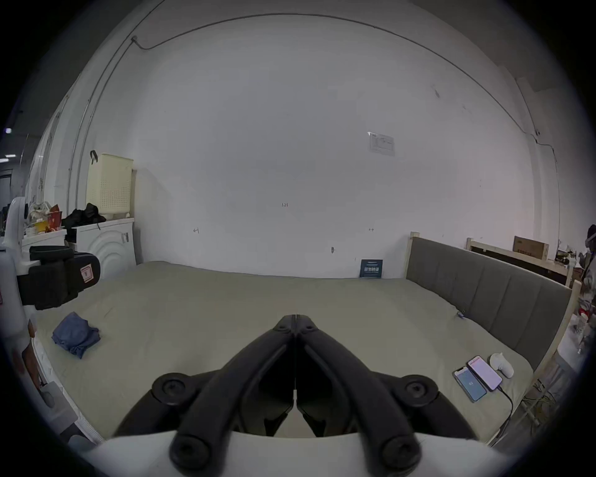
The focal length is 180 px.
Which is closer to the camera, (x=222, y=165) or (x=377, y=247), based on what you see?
(x=222, y=165)

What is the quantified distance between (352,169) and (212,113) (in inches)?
43.81

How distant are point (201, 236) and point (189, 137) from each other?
0.76 metres

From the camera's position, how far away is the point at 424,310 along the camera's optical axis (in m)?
0.65

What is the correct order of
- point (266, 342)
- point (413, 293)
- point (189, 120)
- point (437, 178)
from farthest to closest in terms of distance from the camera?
1. point (437, 178)
2. point (189, 120)
3. point (413, 293)
4. point (266, 342)

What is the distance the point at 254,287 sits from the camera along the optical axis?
0.93 m

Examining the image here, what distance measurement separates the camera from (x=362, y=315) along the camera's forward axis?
2.251 ft

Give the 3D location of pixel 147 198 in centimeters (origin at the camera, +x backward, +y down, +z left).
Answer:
(-108.1, -33.1, 123.6)

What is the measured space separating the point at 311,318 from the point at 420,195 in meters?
1.21

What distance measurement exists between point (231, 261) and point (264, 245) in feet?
0.87

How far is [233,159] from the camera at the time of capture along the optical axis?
106.7 cm

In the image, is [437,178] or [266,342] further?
[437,178]

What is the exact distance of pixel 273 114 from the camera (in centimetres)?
102.0

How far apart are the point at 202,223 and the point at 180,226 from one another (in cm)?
20.7

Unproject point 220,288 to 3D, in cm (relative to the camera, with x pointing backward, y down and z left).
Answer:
(-86.4, 26.7, 41.6)

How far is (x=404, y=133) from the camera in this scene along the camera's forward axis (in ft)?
3.47

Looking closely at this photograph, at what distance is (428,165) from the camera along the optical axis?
3.610ft

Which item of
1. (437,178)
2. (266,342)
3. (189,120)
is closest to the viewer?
(266,342)

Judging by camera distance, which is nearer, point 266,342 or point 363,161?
point 266,342

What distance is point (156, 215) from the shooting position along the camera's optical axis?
1105mm

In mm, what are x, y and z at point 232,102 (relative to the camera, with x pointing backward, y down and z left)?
(-989, -1000, 482)

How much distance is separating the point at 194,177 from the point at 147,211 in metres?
0.54

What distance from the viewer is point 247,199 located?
3.658 ft
